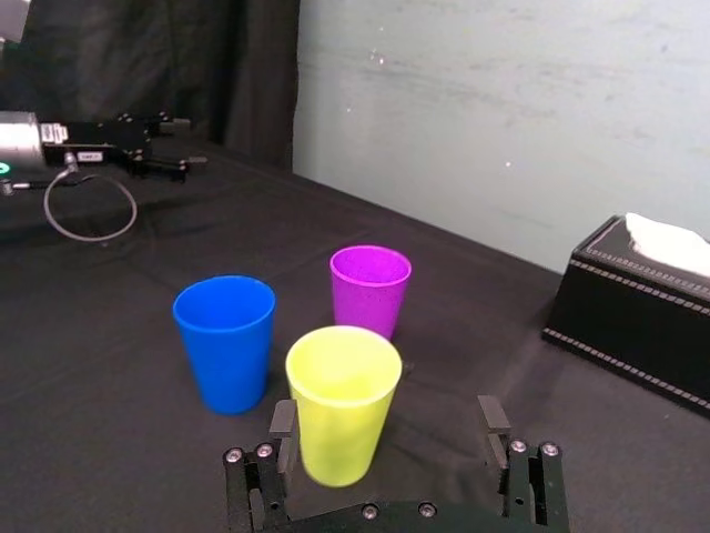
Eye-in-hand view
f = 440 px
In camera coordinates, the spot at [93, 458] has a depth of 26.9 cm.
Of the spot at [232, 302] and the spot at [171, 464], the one sitting further away is the spot at [232, 302].
Along the camera's viewing axis, the spot at [647, 309] is 33.9 cm out.
The distance from the camera to the spot at [194, 38] is 83.7 cm.
